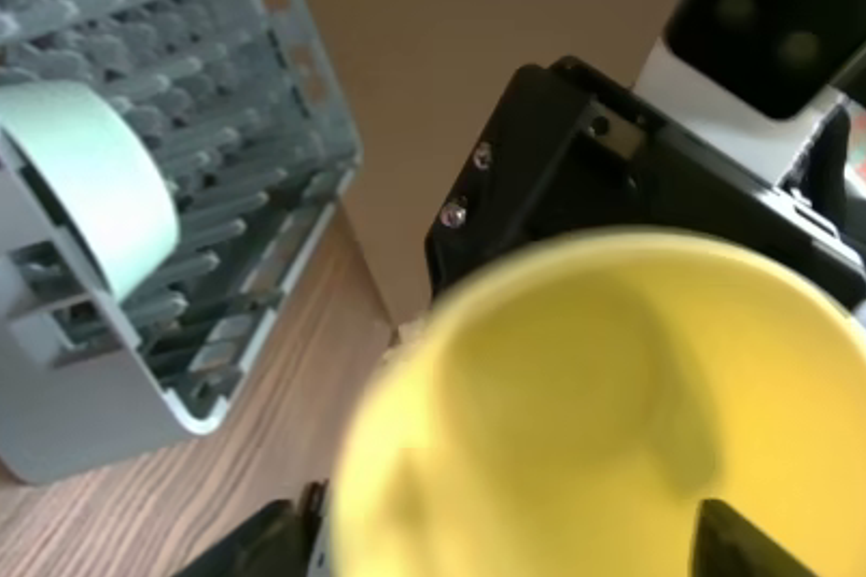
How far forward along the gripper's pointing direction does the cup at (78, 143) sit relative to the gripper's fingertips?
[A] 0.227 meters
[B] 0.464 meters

[A] 0.227 meters

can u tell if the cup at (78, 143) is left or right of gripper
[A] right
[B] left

[B] left

